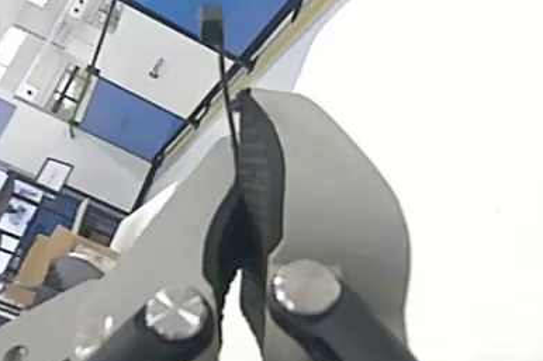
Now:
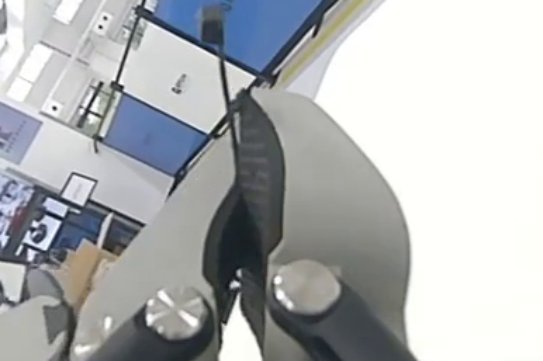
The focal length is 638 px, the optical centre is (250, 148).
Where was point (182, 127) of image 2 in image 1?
[159, 111]
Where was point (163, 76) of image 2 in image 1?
[141, 61]
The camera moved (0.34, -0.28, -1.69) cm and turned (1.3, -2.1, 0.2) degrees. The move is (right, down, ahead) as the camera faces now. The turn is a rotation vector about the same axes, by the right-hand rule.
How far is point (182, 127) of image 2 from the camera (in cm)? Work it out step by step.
In image 1: (159, 111)
Lens distortion: small
Without the rotation = (159, 111) rotated by (-1.3, 2.1, -0.2) degrees = (183, 126)
Parallax in x = 183 − 182 = 1 px, too small to triangulate
Depth ≈ 546.5 cm
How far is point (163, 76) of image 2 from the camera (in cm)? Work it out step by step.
In image 1: (141, 61)
Lens distortion: small
Without the rotation = (141, 61) rotated by (-1.3, 2.1, -0.2) degrees = (165, 76)
Parallax in x = 165 − 163 = 2 px, too small to triangulate
Depth ≈ 492.6 cm
